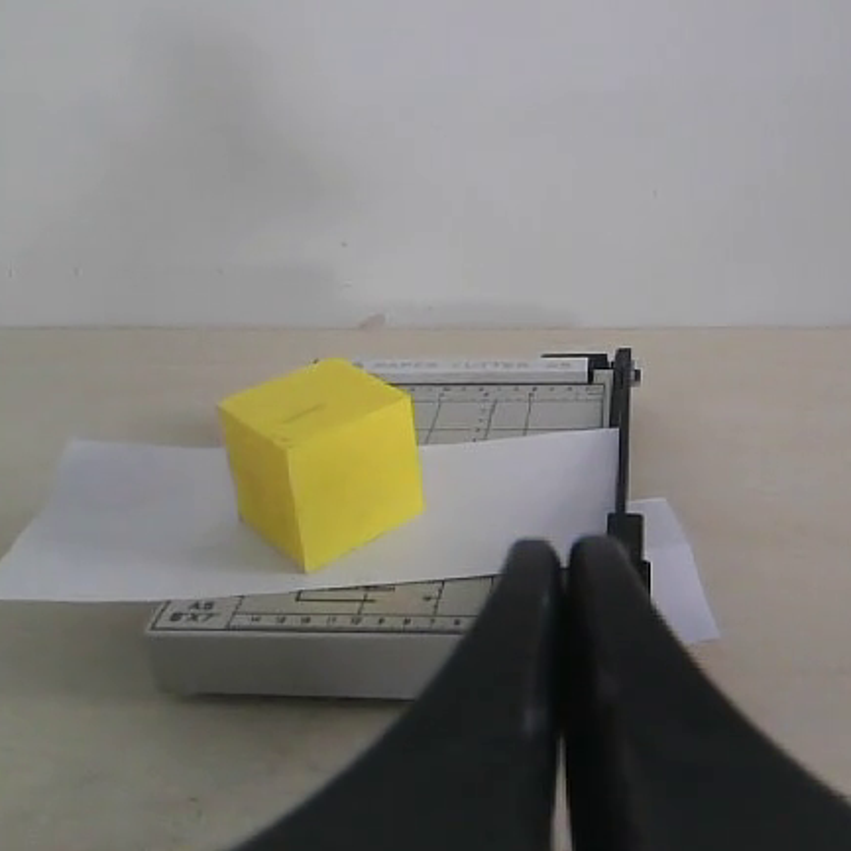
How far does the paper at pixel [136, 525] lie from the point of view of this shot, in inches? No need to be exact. I'd say 17 in.
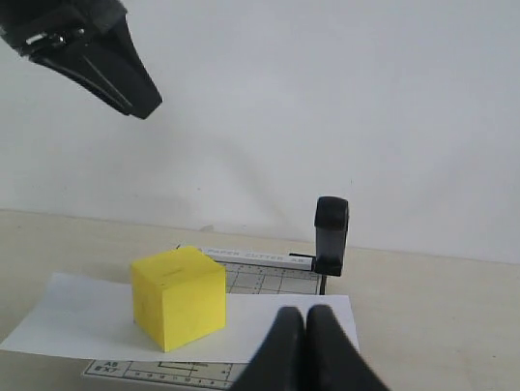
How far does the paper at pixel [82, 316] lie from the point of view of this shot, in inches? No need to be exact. I'd say 18 in.
